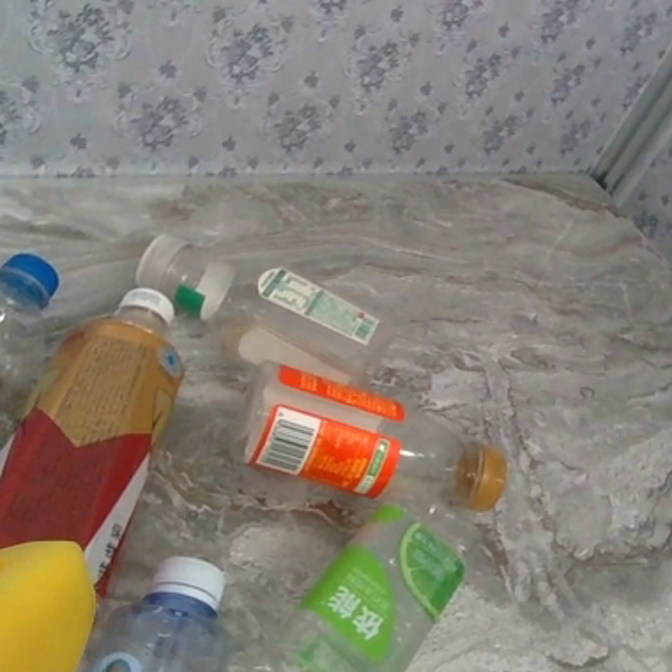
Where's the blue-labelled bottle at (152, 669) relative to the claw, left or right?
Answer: left
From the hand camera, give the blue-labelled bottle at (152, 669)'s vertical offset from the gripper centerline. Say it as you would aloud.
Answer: twenty-one centimetres down
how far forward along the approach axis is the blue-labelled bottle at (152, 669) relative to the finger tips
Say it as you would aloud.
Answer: fifteen centimetres
